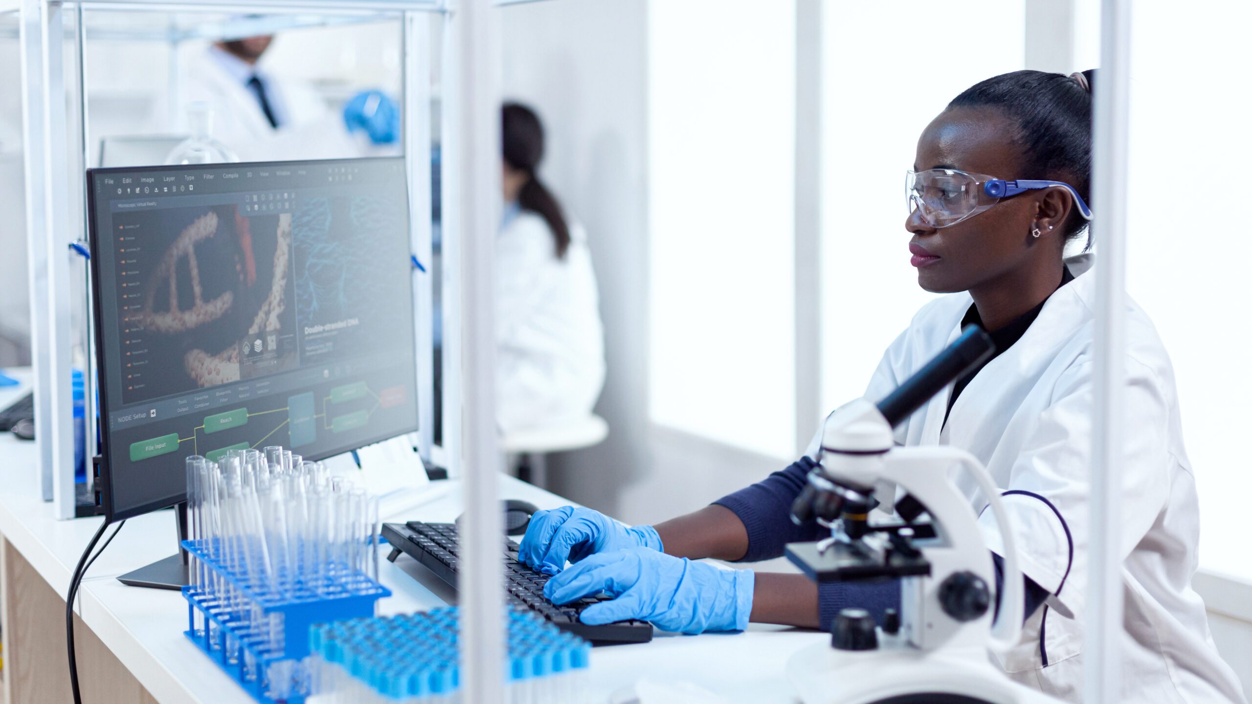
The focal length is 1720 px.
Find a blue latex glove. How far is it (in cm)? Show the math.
Pixel: (656, 590)
Endpoints: (548, 580), (751, 600)
Size in the image = sqrt((751 - 548)^2 + (600 - 580)^2) = 204 px
True size: about 21.8 cm
Depth = focal length * true size / size in the image = 1720 * 21.8 / 204 = 183.8 cm
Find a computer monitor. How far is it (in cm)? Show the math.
Pixel: (248, 316)
Endpoints: (103, 426), (406, 195)
Size in the image = sqrt((406 - 103)^2 + (426 - 195)^2) = 381 px
True size: about 45.1 cm
Depth = focal length * true size / size in the image = 1720 * 45.1 / 381 = 203.6 cm
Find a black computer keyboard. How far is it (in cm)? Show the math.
Pixel: (516, 582)
Endpoints: (383, 524), (646, 642)
Size in the image = sqrt((646 - 383)^2 + (642 - 524)^2) = 288 px
True size: about 32.7 cm
Depth = focal length * true size / size in the image = 1720 * 32.7 / 288 = 195.3 cm
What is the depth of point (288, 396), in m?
2.092
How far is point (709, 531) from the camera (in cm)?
218.5
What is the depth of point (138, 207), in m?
1.910
